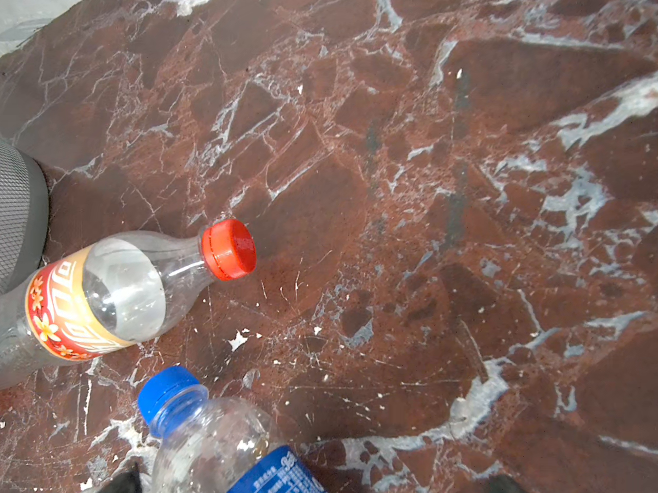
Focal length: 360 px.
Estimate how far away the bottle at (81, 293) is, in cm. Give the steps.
True span ≈ 5.5 cm
Endpoints: (65, 258), (108, 351)
Apparent span = √((108 - 65)² + (351 - 258)²) = 102 px
Depth = focal length · true span / apparent span = 360 · 5.5 / 102 = 19.4 cm
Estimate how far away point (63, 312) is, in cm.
19.4
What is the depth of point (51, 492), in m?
0.245
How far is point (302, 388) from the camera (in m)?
0.196
